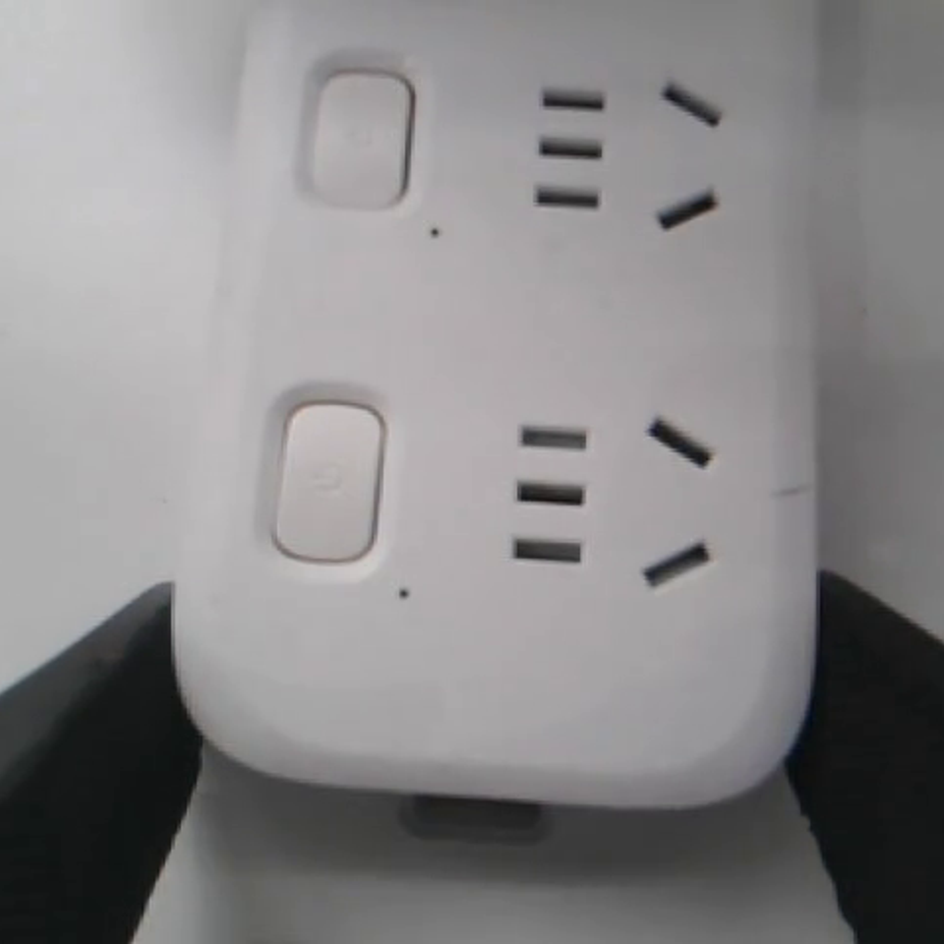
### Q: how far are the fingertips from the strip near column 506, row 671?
2.3 centimetres

